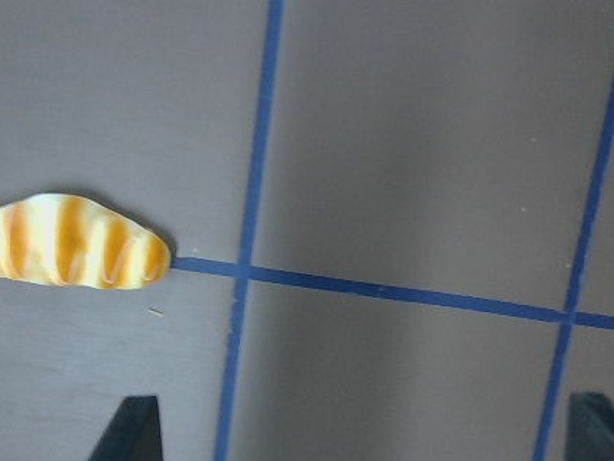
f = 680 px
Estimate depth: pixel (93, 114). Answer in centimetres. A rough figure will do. 45 centimetres
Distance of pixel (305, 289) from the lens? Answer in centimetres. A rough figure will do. 48 centimetres
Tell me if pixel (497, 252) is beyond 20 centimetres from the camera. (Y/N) Y
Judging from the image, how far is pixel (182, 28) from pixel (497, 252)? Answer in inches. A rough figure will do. 10 inches
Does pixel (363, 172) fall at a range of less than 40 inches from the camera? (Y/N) Y
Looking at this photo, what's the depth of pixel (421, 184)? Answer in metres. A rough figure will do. 0.47 metres
